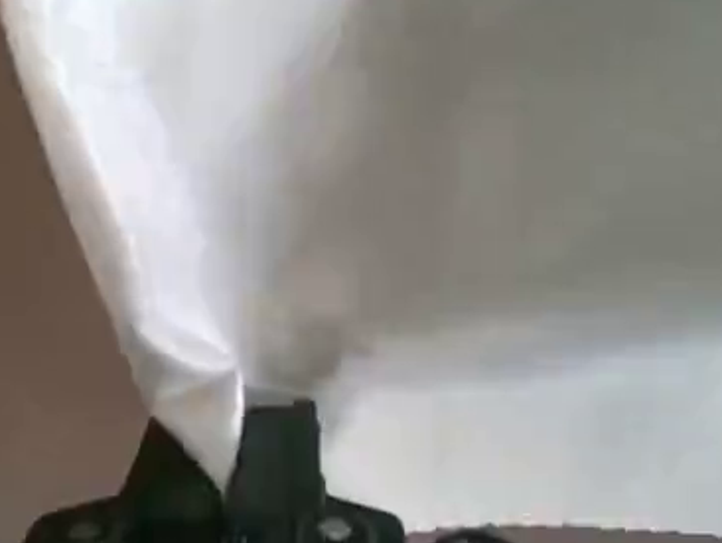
Q: Can you see whether the point at (x=474, y=470) or the point at (x=131, y=56) is farther from the camera?
A: the point at (x=474, y=470)
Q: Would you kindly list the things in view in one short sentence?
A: A piece of white fabric-like material, dark gripper jaws and a plain brown background are in view.
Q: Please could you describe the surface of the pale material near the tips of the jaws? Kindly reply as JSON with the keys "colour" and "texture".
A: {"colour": "white", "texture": "creased and folded"}
Q: What's the camera's distance to the spot at pixel (x=436, y=77)?
A: 13.7 centimetres
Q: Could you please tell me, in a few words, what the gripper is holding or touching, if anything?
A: White fabric-like material
